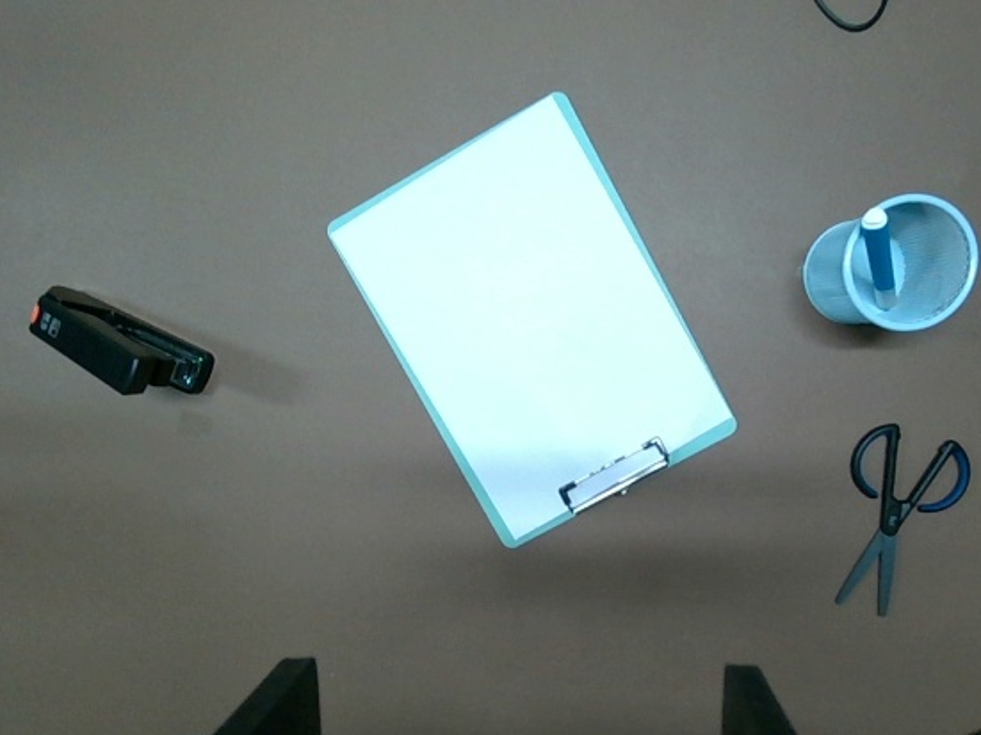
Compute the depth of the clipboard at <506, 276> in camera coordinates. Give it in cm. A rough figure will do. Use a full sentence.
Looking through the camera, the clipboard at <506, 276> is about 56 centimeters away.
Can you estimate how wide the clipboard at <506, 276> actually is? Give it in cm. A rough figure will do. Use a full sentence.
Side to side, the width of the clipboard at <506, 276> is about 22 centimeters.
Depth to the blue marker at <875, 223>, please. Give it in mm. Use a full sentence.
The camera is separated from the blue marker at <875, 223> by 436 millimeters.
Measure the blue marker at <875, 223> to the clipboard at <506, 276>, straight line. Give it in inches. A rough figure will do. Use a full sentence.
The Euclidean distance from the blue marker at <875, 223> to the clipboard at <506, 276> measures 11 inches.
